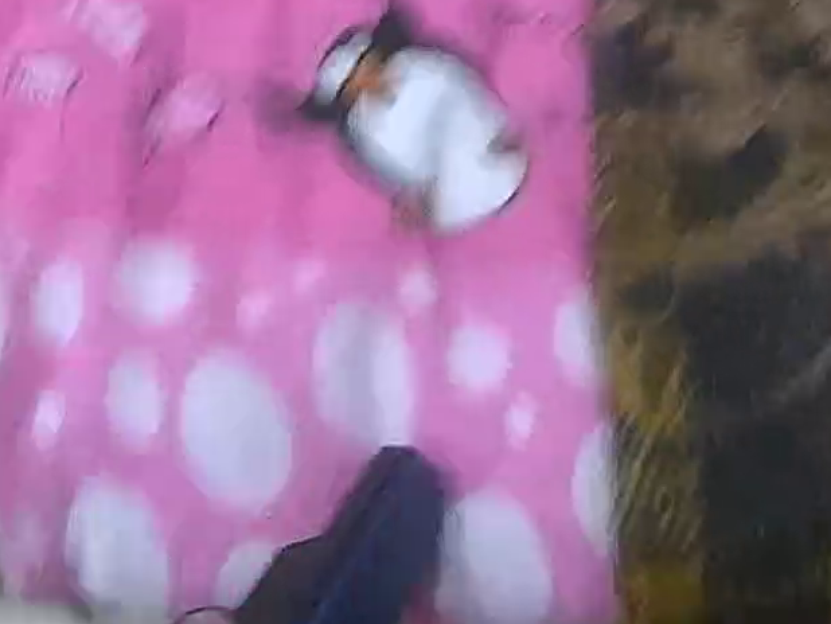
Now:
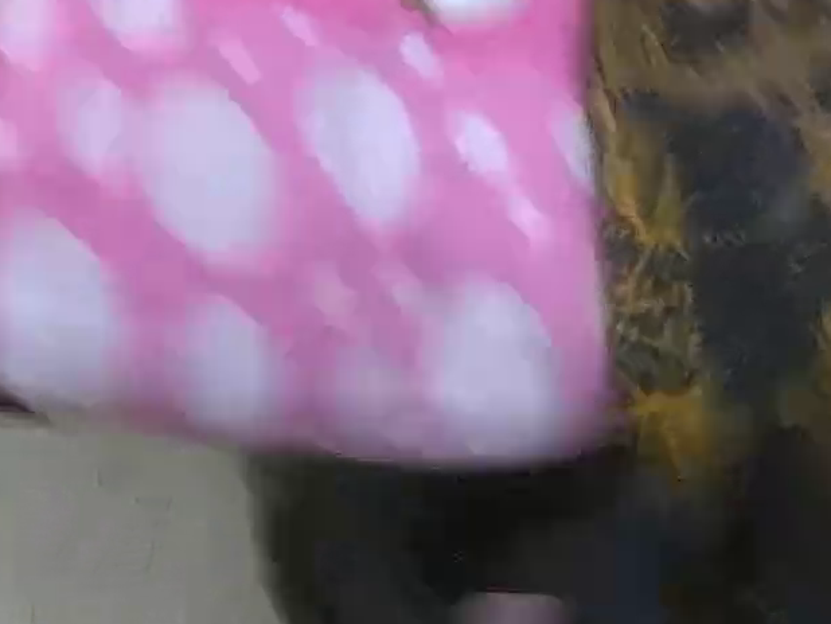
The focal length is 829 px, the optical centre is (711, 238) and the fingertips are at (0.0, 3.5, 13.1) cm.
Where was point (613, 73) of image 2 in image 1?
[617, 255]
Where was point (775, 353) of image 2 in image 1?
[795, 526]
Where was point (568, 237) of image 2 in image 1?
[571, 439]
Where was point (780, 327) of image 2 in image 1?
[804, 496]
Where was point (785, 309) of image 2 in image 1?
[811, 476]
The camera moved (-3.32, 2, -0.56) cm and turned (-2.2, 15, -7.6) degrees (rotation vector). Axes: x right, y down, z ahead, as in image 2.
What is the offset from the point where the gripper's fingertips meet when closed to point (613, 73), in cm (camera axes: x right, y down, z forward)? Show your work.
Match in image 1: (617, 255)
Lens distortion: small
With the camera's turn undone = (617, 255) rotated by (2.2, -15, 7.6) degrees = (386, 195)
Disparity in x = 386 − 613 = -227 px
Pixels from centre = 386 − 711 = -325 px
Depth = (focal length × move right − pixels from centre × move ahead) ÷ disparity = (829 × (-3.32) − (-325) × (-0.56)) ÷ (-227) = (-2752.28 − 182) ÷ (-227) = -2934.28 ÷ (-227) = 12.9 cm
Right of the camera = (x − centre x) × depth ÷ focal length = (613 − 711) × 12.9 ÷ 829 = -1.5 cm
Down from the camera = (y − centre y) × depth ÷ focal length = (73 − 238) × 12.9 ÷ 829 = -2.6 cm
Offset = (right, down, depth) − fingertips = (-1.5, -2.6, 12.9) − (0.0, 3.5, 13.1) = (-1.5, -6.1, -0.2) cm
Would the fingertips close on that exact spot? no
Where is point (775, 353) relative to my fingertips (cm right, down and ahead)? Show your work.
Match in image 1: (795, 526)
Lens distortion: small
With the camera's turn undone = (795, 526) rotated by (2.2, -15, 7.6) degrees = (540, 488)
Disparity in x = 540 − 775 = -235 px
Pixels from centre = 540 − 711 = -171 px
Depth = (focal length × move right − pixels from centre × move ahead) ÷ disparity = (829 × (-3.32) − (-171) × (-0.56)) ÷ (-235) = (-2752.28 − 95.76) ÷ (-235) = -2848.04 ÷ (-235) = 12.1 cm
Right of the camera = (x − centre x) × depth ÷ focal length = (775 − 711) × 12.1 ÷ 829 = 0.9 cm
Down from the camera = (y − centre y) × depth ÷ focal length = (353 − 238) × 12.1 ÷ 829 = 1.7 cm
Offset = (right, down, depth) − fingertips = (0.9, 1.7, 12.1) − (0.0, 3.5, 13.1) = (0.9, -1.8, -1.0) cm
Would the fingertips close on that exact spot? no
